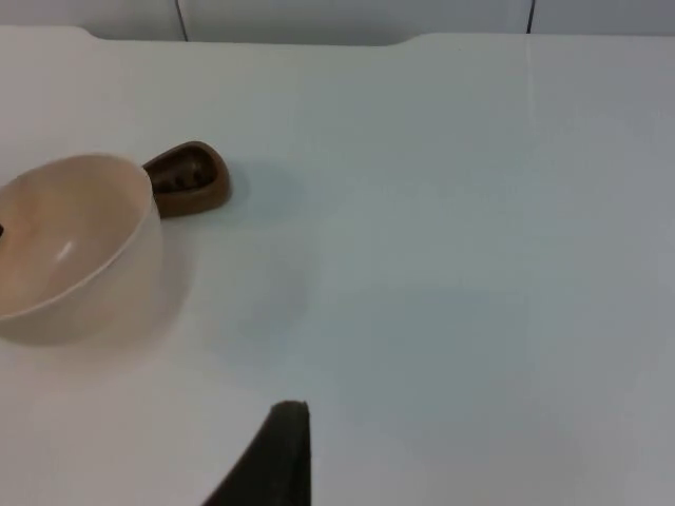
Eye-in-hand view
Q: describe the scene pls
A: A pale, smooth tabletop takes up most of the view, with a light pinkish-white container at the left edge and a smaller dark brown hollow object just behind it. A black piece, probably part of the gripper, pokes in from the bottom. The rest of the surface is clear, with grey panels along the top.
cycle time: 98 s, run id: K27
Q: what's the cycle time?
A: 98 s
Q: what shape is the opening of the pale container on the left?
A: It's rounded, roughly an oval from this angle.
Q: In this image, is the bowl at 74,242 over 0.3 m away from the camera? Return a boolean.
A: true
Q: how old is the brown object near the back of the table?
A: Can't tell its age from a photo.
